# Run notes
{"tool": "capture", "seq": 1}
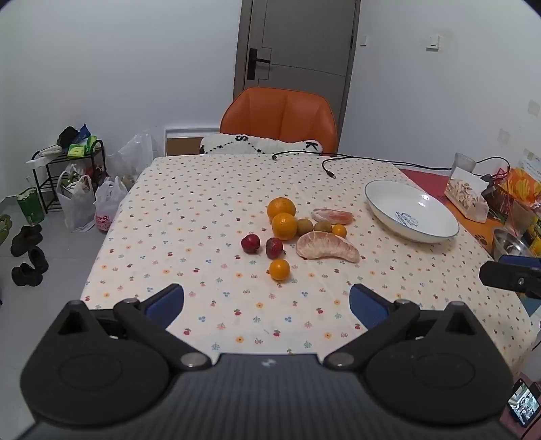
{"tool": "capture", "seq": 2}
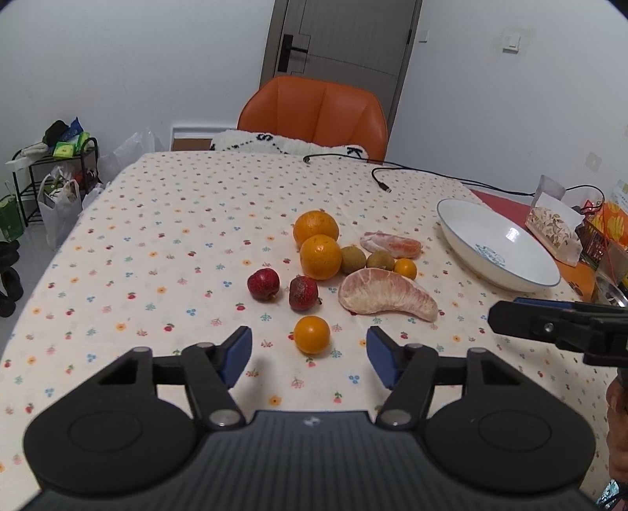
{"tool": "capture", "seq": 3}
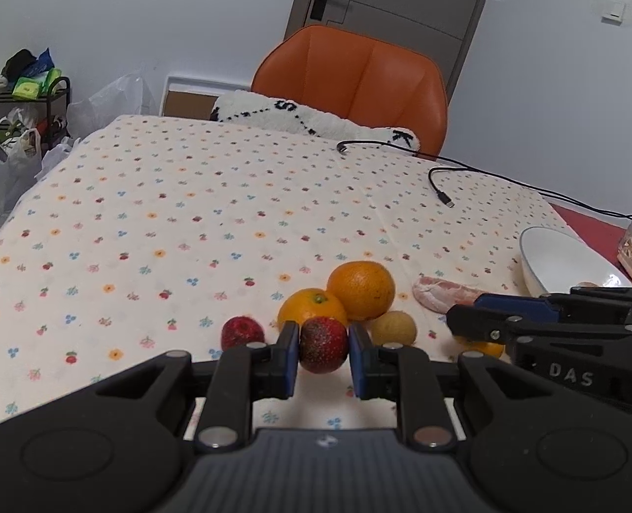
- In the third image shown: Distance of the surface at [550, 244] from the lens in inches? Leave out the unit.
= 14.0
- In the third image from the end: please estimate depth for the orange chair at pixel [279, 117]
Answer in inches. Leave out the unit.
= 39.9
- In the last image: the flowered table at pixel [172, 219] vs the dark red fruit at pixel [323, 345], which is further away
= flowered table
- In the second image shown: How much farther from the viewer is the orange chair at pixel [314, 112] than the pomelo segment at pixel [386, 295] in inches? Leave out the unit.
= 25.6
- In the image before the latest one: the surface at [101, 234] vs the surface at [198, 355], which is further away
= surface at [101, 234]
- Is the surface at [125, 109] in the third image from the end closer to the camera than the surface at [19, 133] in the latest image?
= no
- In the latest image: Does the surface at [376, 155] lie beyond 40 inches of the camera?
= no
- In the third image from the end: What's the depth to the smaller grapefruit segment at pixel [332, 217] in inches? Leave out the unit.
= 15.9
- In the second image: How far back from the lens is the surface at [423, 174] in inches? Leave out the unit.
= 25.0
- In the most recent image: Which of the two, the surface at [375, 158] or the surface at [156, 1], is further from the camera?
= surface at [156, 1]
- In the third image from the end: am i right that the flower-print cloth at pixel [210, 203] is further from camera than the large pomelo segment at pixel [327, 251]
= yes
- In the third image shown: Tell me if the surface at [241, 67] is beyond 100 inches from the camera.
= no
